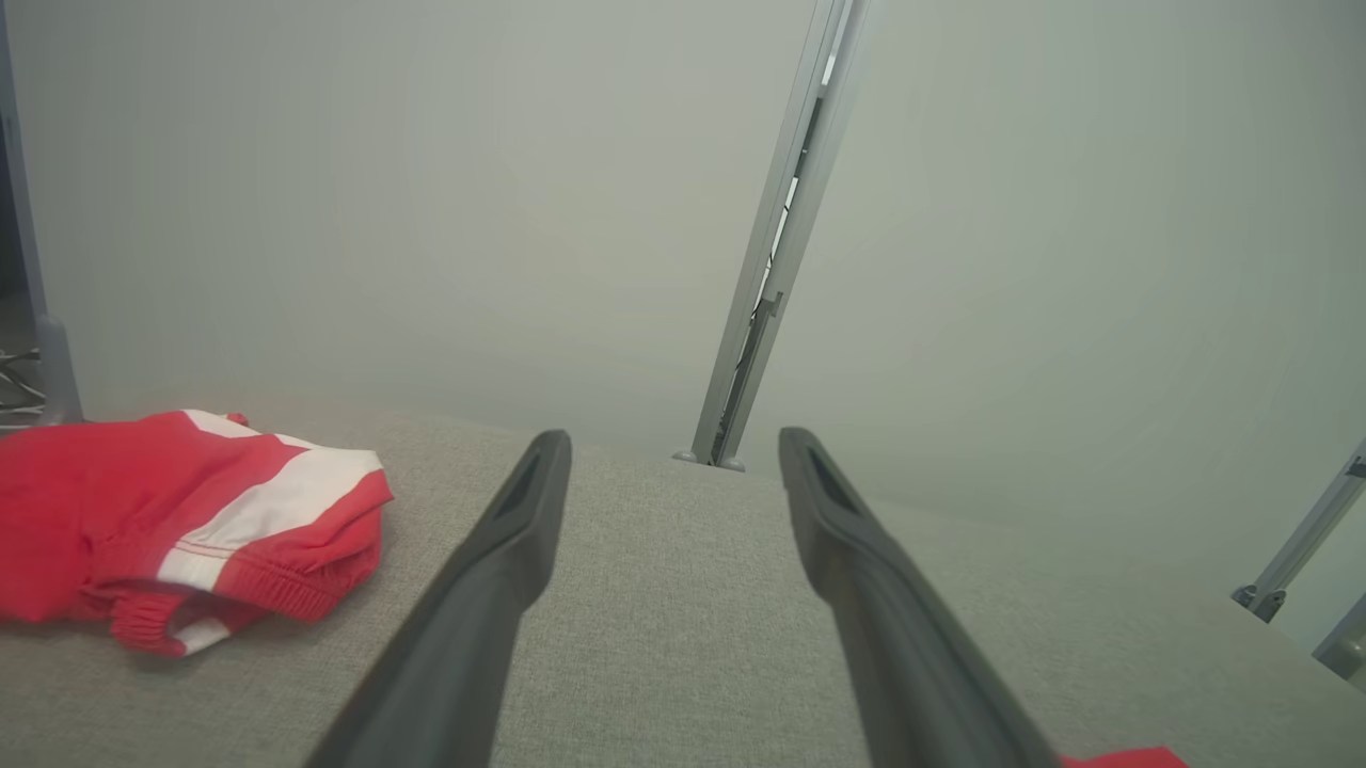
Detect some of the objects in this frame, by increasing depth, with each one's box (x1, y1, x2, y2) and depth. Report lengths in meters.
1. red and white garment: [0, 411, 392, 656], 0.205 m
2. metal frame post: [674, 0, 876, 471], 0.623 m

